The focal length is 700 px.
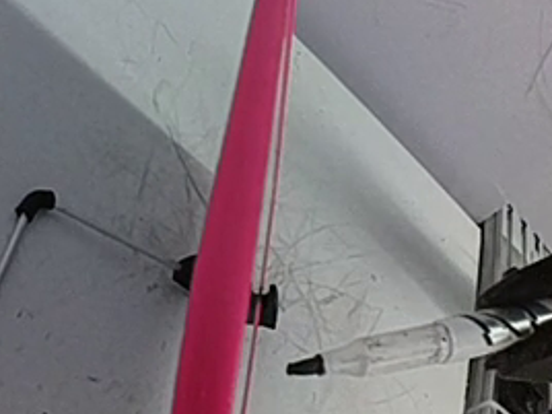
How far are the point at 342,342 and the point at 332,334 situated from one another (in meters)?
0.01

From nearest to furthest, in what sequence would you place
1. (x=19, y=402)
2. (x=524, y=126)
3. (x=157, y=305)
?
(x=19, y=402) < (x=157, y=305) < (x=524, y=126)

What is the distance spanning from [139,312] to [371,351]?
27.5 cm

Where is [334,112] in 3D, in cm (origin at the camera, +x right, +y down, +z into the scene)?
(5.9, -9.4, 69.5)

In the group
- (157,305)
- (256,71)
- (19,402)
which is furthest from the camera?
(157,305)

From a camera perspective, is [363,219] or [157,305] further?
[363,219]

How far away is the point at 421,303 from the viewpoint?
610 mm

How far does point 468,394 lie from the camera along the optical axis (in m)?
0.59

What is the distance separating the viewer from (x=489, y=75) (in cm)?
72.6

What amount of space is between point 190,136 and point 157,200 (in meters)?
0.08

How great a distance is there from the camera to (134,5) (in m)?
0.56

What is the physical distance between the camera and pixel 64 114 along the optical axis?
434mm

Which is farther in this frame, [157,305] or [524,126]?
[524,126]

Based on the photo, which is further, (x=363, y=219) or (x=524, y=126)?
(x=524, y=126)

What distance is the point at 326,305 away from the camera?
0.52 meters

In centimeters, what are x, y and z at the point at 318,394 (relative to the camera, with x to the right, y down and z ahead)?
(2.9, 12.5, 46.0)

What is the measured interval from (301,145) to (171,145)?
15.8cm

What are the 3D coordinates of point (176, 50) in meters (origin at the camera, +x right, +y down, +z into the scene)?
(-0.082, -0.129, 0.563)

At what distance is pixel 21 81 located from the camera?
1.388 ft

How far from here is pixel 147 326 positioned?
0.39 meters

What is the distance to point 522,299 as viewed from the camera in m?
0.15

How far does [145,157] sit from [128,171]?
0.02 metres

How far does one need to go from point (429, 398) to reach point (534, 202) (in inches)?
13.28
